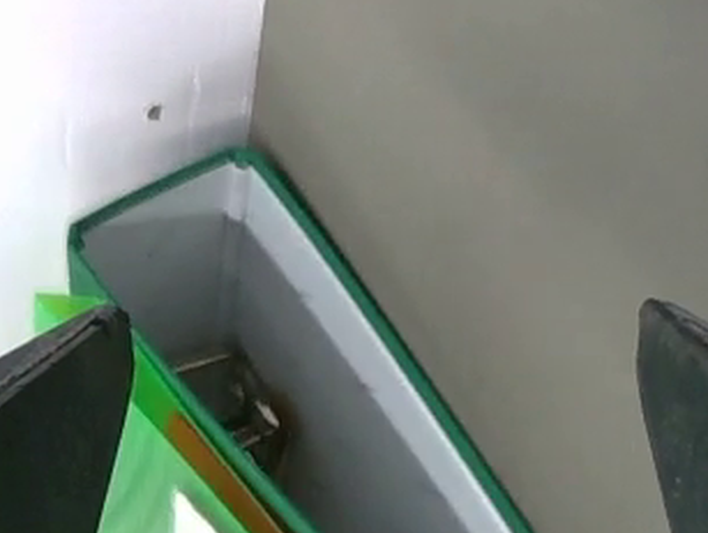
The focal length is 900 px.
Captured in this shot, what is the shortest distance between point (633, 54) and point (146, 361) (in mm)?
165

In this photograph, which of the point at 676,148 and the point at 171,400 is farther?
the point at 171,400

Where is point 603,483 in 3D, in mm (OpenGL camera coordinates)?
(61, -52, -221)

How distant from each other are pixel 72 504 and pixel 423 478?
16.9 cm

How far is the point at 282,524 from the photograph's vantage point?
255 mm

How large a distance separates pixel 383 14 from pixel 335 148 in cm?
5.6

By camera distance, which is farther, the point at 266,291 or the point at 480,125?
the point at 266,291

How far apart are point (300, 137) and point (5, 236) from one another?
0.117 m

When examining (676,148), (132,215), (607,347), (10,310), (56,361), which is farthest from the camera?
(10,310)

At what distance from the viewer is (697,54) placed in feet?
0.515

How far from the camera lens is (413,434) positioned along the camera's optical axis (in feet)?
0.921

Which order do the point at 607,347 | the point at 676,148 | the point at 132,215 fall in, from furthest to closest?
the point at 132,215, the point at 607,347, the point at 676,148

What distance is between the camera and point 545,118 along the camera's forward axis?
0.195 m

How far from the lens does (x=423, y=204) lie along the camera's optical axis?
0.248 meters

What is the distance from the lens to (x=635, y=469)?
209mm

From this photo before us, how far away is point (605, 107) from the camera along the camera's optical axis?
0.589 feet

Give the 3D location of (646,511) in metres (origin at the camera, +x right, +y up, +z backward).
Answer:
(0.068, -0.056, -0.209)

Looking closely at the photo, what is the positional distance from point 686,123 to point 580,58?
0.028 meters

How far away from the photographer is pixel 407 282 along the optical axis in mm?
269

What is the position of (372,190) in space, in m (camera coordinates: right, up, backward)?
(0.006, 0.023, -0.269)

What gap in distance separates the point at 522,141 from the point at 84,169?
0.180 m

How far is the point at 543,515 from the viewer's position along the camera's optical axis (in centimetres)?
24.7

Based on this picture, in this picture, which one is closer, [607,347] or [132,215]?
[607,347]
